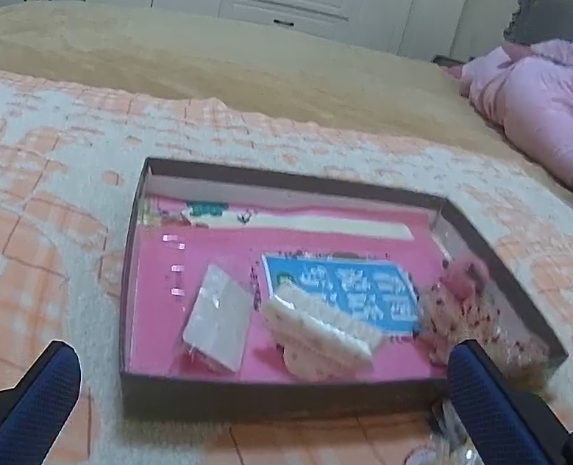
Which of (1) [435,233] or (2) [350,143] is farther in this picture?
(2) [350,143]

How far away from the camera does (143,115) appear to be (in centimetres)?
53.1

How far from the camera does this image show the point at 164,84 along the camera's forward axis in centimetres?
66.4

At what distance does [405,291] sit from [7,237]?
12.30 inches

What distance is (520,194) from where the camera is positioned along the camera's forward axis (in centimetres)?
66.3

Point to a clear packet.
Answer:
(221, 325)

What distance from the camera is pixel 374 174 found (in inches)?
21.27

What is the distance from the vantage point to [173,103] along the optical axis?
1.941 feet

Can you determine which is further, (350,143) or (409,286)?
(350,143)

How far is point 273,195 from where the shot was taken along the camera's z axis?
1.356ft

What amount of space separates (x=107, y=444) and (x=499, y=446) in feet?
0.60

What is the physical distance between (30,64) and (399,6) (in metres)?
2.56

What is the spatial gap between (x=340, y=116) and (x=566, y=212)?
422 mm

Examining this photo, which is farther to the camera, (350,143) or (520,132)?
(520,132)

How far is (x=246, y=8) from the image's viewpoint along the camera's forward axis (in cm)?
244.8

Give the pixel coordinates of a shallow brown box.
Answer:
(144, 226)

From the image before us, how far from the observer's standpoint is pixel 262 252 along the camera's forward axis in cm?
36.1

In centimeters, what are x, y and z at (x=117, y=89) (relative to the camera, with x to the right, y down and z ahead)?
(-23.8, -20.2, 58.8)

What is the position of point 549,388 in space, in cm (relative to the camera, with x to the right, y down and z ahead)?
(20.6, 12.2, 29.7)
